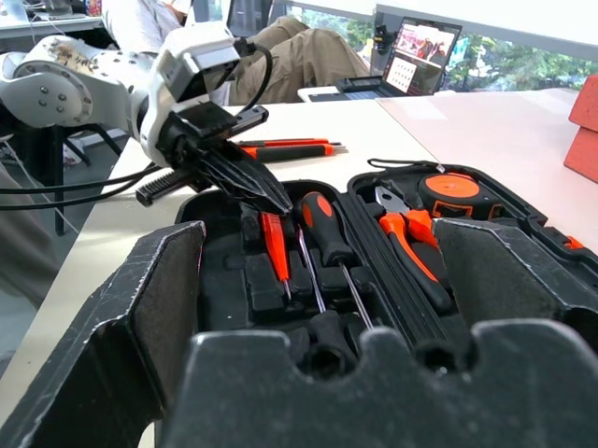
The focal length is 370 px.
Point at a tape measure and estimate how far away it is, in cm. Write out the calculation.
Pixel: (451, 195)
Edges: (419, 193), (498, 198)
Span in the image = √((498 - 419)² + (198 - 193)²) = 79 px
Actual span ≈ 6.5 cm
Distance from the camera = focal length × actual span / span in the image = 370 × 6.5 / 79 = 30.4 cm
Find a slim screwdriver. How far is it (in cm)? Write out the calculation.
Pixel: (320, 219)
Edges: (327, 266), (352, 254)
Span in the image = √((352 - 327)² + (266 - 254)²) = 28 px
Actual span ≈ 2.0 cm
Distance from the camera = focal length × actual span / span in the image = 370 × 2.0 / 28 = 26.4 cm
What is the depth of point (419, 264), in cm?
25.0
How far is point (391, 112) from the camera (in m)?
0.604
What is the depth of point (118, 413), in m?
0.061
